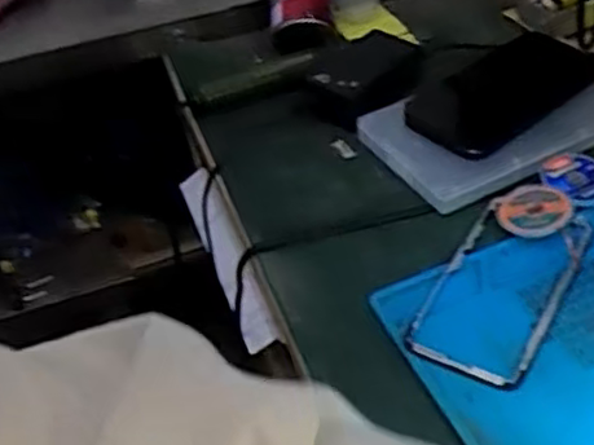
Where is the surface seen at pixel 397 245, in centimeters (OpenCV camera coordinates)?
(6.3, 1.4, 51.0)

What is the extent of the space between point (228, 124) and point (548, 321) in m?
0.276

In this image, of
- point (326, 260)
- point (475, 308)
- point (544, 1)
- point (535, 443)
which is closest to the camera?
point (535, 443)

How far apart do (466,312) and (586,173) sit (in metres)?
0.140

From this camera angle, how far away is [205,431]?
9.77 inches

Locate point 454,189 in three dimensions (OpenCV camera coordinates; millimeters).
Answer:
(102, -21, 521)

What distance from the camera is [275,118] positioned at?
1.971ft

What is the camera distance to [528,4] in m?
0.673

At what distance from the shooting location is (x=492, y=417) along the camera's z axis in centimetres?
41.0

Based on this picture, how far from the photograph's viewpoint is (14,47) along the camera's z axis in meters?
0.712

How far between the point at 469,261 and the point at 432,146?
97 millimetres

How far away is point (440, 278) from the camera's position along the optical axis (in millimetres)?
481

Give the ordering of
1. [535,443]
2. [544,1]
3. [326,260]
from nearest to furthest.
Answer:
[535,443] < [326,260] < [544,1]

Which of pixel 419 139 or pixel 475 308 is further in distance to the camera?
pixel 419 139

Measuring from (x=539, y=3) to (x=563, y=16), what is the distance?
0.033 m

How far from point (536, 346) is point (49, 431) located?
28.1 cm

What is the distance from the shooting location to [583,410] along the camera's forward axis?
15.96 inches

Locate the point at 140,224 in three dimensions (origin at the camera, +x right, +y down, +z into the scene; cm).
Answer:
(-16.5, 0.2, 86.8)

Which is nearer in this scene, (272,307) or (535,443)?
(535,443)

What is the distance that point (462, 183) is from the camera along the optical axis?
525 mm

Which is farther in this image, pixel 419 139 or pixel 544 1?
pixel 544 1

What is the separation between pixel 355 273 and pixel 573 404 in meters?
0.149

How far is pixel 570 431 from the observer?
1.310 ft
